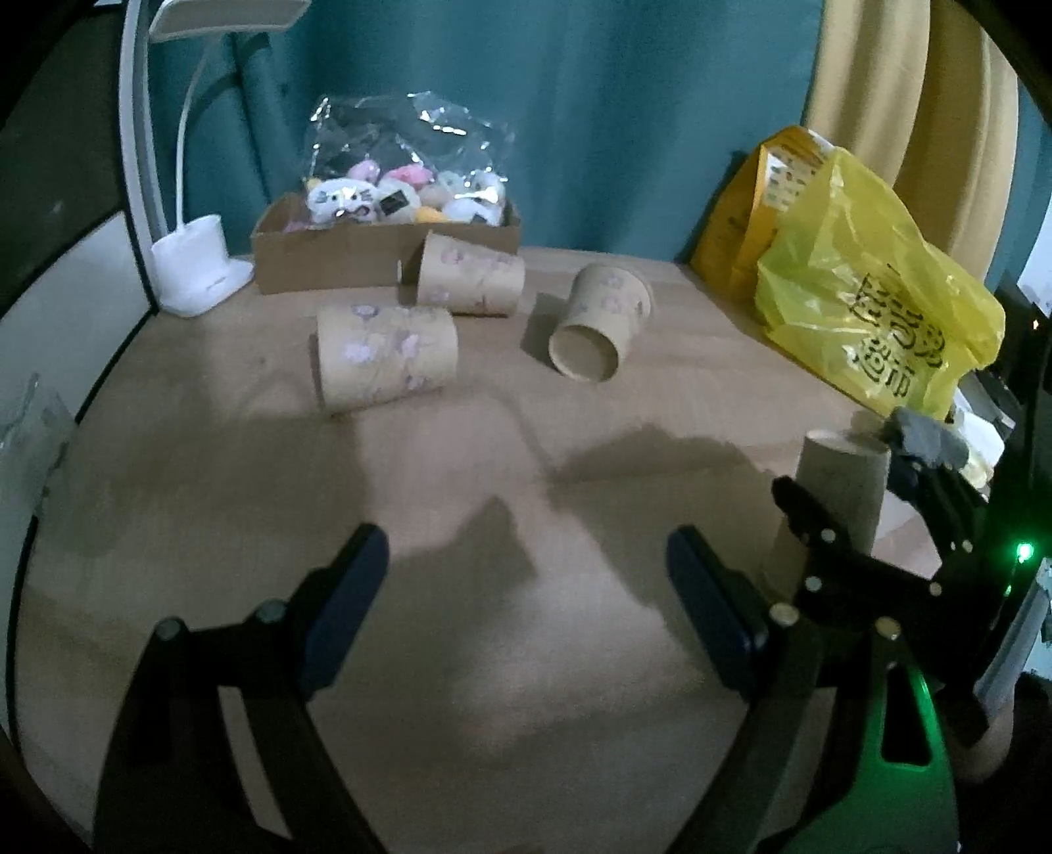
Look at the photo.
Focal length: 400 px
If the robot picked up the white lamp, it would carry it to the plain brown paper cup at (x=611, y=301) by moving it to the right in the frame.
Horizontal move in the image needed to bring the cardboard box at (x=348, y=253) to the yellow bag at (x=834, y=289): right.
